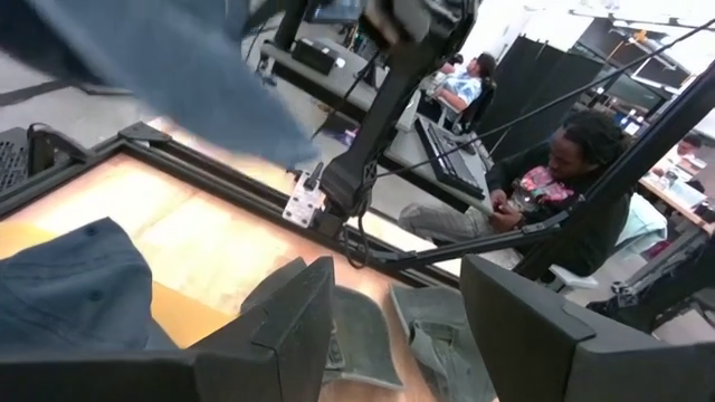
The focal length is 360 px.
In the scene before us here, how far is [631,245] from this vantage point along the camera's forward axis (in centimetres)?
147.6

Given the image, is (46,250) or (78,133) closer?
(46,250)

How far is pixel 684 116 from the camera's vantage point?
508 millimetres

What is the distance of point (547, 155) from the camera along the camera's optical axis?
1.515 meters

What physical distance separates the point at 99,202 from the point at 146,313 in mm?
278

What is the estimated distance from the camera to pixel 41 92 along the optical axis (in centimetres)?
199.8

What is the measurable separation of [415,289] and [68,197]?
55.0cm

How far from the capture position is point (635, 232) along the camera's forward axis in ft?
4.611

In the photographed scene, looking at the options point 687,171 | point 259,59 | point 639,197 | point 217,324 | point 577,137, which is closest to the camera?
point 217,324

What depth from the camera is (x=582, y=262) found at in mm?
1317

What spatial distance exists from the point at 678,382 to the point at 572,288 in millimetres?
1524

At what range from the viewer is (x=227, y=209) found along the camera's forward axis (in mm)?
611

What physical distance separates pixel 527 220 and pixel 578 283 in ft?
0.948

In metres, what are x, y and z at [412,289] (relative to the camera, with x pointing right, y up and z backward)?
(0.096, -0.156, -0.663)

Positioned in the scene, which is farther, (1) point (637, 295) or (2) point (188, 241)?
(1) point (637, 295)

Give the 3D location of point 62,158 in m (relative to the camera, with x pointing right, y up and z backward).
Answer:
(-0.426, 0.067, -0.511)

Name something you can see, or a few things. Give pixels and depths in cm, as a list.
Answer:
- seated person (545, 191): 143.5 cm

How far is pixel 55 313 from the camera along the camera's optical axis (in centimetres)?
26.6
